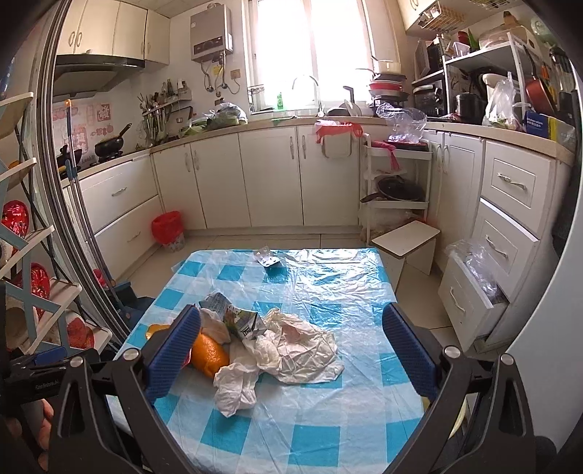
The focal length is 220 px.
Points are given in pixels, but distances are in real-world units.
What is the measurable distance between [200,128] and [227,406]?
1.575 m

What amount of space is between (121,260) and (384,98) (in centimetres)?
210.7

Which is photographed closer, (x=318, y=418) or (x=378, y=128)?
(x=318, y=418)

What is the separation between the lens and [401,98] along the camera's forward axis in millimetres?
1187

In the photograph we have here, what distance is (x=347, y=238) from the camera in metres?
1.458

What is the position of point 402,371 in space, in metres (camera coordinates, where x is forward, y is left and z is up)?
(0.251, -0.155, -0.178)

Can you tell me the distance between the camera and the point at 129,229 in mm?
1218

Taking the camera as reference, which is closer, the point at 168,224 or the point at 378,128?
the point at 378,128

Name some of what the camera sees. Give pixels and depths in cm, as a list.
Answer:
- flattened printed drink carton (239, 321): 30.0 cm
- red-lined waste bin (167, 229): 141.5 cm
- small silver blister pack (268, 260): 53.9 cm
- crumpled translucent white plastic bag (302, 346): 30.9 cm
- crumpled white paper tissue (235, 383): 24.7 cm

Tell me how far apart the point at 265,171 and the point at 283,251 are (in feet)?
3.072

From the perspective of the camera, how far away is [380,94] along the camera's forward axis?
1.219 metres

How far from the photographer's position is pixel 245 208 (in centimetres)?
151.6

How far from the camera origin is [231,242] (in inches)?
61.33

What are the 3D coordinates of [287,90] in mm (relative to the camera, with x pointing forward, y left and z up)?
(1550, 36, 1283)

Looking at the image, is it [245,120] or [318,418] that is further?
[245,120]

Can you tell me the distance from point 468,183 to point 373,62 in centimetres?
134.8

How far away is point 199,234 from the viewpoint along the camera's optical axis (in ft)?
5.493

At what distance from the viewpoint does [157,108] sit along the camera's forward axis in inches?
59.30
